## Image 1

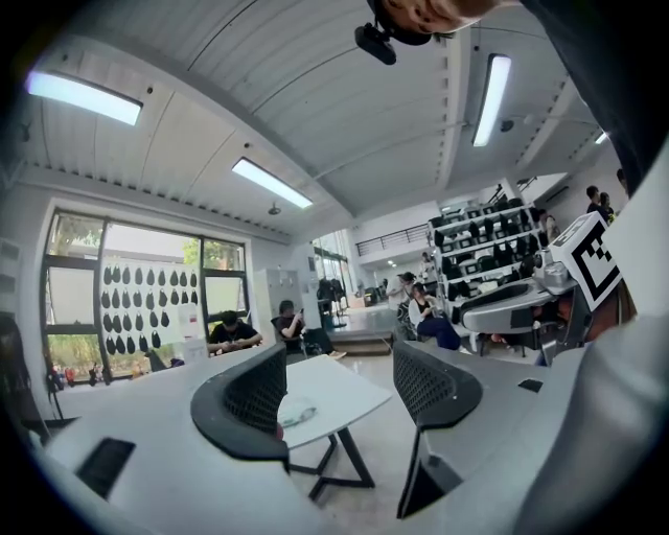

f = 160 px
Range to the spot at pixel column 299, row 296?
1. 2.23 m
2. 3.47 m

2. 3.47 m

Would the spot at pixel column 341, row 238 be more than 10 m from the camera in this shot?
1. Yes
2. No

2. No

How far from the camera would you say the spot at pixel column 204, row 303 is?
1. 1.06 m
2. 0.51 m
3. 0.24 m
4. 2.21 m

4. 2.21 m

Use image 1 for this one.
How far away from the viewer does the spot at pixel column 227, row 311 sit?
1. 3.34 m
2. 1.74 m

2. 1.74 m

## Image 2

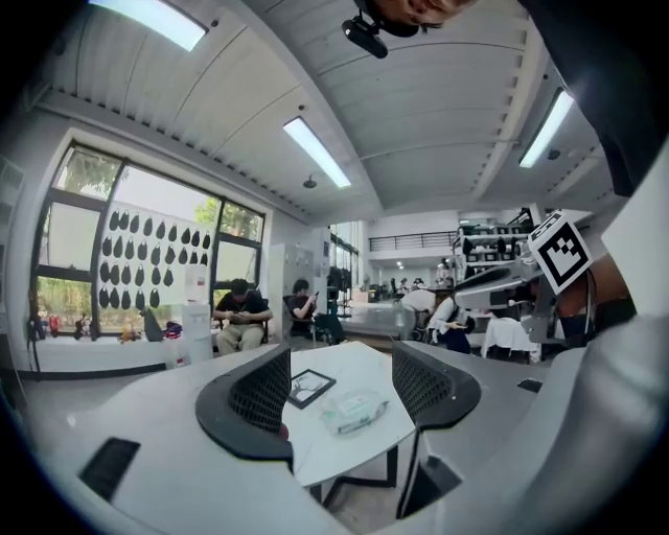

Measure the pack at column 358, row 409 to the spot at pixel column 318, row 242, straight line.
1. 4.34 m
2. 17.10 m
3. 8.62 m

1. 4.34 m

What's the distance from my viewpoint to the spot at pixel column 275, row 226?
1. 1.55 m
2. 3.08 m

2. 3.08 m

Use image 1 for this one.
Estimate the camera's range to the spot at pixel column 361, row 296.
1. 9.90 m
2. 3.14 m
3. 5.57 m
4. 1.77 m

3. 5.57 m

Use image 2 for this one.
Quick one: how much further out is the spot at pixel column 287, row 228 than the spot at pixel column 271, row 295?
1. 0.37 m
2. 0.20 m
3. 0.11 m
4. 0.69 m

4. 0.69 m

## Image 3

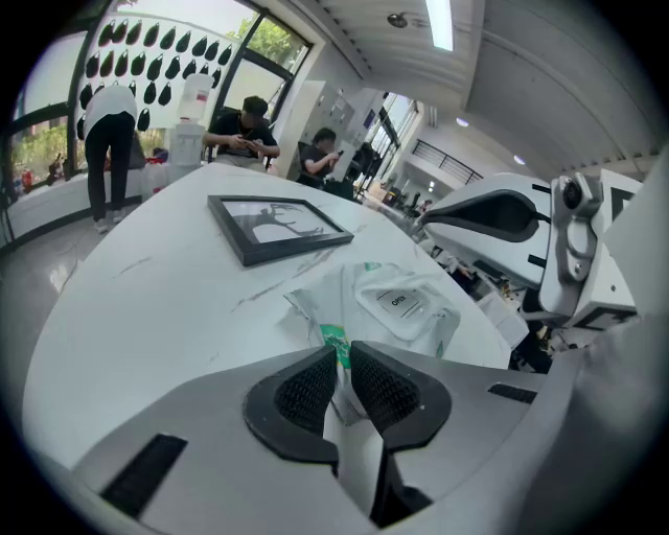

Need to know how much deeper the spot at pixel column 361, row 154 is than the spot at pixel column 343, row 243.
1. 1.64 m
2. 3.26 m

2. 3.26 m

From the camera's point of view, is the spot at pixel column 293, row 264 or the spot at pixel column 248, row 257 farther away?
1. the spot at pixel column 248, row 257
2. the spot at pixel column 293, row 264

2. the spot at pixel column 293, row 264

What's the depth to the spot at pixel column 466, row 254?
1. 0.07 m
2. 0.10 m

2. 0.10 m

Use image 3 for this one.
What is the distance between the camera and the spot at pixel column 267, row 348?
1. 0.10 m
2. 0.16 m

1. 0.10 m

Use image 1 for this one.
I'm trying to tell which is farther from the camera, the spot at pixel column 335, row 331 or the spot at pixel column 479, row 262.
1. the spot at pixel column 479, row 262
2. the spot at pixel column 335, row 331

2. the spot at pixel column 335, row 331

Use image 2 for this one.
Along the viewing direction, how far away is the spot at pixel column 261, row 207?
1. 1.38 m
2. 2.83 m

2. 2.83 m

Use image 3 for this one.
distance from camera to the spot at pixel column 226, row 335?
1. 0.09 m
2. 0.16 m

1. 0.09 m

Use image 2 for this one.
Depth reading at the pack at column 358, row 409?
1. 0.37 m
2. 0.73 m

1. 0.37 m

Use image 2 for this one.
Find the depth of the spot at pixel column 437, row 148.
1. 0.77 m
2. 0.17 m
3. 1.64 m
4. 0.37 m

3. 1.64 m

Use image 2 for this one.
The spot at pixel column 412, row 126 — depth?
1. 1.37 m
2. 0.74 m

1. 1.37 m

